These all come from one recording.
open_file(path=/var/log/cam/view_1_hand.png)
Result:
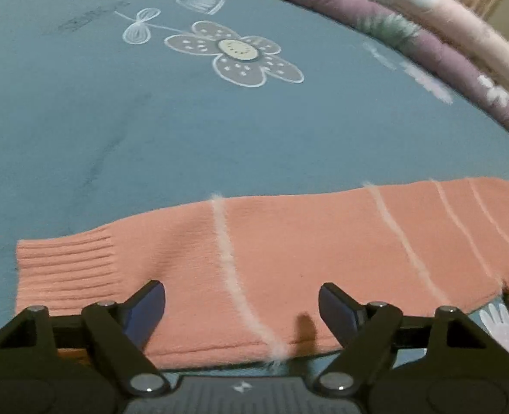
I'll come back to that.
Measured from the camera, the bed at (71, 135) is 198 mm away.
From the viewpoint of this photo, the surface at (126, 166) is 196 mm away.
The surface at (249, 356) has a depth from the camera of 143 mm.
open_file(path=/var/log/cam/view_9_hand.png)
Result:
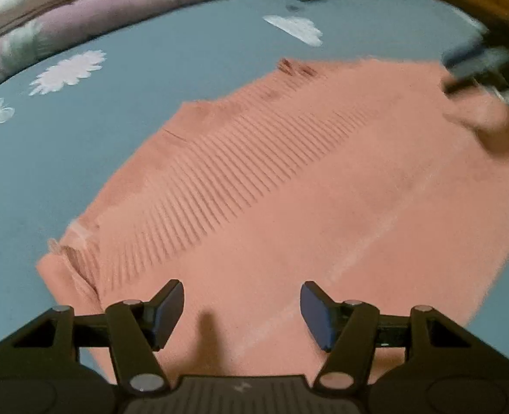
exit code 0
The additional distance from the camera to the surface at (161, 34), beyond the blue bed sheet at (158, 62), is 74 mm.
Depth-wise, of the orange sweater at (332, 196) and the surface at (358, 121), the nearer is the orange sweater at (332, 196).
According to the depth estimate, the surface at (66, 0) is 476 mm from the camera.
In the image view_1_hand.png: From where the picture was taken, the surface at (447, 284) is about 217 mm away.
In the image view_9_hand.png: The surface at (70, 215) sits 262 mm from the camera.
